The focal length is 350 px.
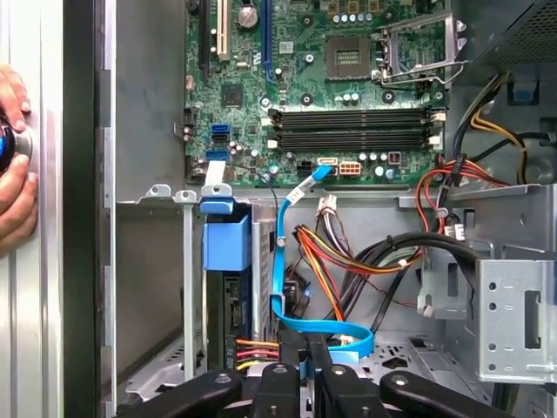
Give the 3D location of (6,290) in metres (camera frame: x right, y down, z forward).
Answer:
(-0.307, 0.087, 0.384)

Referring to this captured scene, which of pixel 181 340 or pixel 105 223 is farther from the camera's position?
pixel 181 340

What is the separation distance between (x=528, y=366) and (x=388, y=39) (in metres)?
0.272

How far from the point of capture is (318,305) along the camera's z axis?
335 mm

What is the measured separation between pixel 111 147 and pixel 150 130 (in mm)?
97

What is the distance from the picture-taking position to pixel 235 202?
0.624 feet

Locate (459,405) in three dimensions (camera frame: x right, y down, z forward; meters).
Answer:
(0.049, 0.052, 0.093)

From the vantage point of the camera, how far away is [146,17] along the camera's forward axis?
0.894ft

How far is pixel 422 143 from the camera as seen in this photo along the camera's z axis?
1.001ft

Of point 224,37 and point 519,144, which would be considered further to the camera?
point 224,37

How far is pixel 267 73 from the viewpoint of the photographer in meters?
0.321

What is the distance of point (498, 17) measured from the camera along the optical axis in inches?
9.10

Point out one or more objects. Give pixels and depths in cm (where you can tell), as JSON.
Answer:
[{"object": "blue rail", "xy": [224, 244], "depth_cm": 19.0}, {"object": "light blue data cable", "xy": [281, 261]}]

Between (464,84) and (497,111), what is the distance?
39 millimetres

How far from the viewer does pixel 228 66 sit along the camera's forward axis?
0.332m

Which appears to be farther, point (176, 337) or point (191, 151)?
point (191, 151)

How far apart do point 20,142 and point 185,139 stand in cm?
19.7

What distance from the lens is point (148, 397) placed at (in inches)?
7.78
